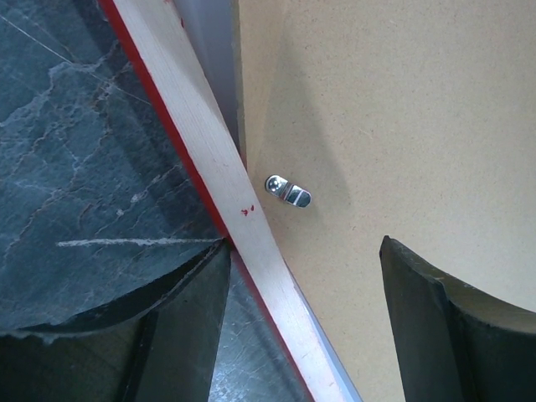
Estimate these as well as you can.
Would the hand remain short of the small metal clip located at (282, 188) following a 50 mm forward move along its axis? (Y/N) N
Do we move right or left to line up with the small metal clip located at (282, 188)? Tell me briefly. The small metal clip located at (282, 188)? left.
